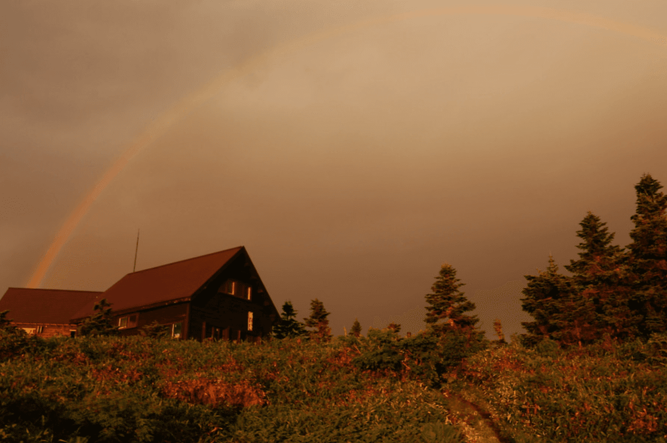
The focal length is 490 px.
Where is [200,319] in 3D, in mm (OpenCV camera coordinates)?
(-9365, 6862, 34719)

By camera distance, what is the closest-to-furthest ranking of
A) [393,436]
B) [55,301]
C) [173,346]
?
1. [393,436]
2. [173,346]
3. [55,301]

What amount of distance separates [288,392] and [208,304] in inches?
769

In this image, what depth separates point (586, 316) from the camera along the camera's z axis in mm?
31453

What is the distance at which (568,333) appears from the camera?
3125cm

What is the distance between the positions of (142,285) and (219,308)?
26.2ft

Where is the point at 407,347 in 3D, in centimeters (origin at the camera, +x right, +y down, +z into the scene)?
(294, 499, 1955)

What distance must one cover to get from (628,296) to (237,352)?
21699mm

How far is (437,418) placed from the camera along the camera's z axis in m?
14.3

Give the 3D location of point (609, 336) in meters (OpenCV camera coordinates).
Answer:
(14.60, 6.07, 26.11)

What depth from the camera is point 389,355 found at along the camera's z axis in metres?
19.2

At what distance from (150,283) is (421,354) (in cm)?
2734

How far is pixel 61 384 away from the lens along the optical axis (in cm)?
1420

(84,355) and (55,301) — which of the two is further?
(55,301)

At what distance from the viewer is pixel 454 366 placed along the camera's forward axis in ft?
65.7

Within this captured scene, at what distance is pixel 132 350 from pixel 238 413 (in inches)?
358

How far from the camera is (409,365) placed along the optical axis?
62.2 ft

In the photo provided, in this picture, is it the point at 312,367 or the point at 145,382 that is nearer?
the point at 145,382

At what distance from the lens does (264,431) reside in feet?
43.9

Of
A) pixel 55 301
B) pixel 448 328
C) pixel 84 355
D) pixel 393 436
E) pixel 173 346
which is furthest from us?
pixel 55 301

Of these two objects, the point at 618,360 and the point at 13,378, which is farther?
the point at 618,360

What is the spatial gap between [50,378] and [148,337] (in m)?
11.8

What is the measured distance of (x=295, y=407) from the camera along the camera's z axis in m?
16.3
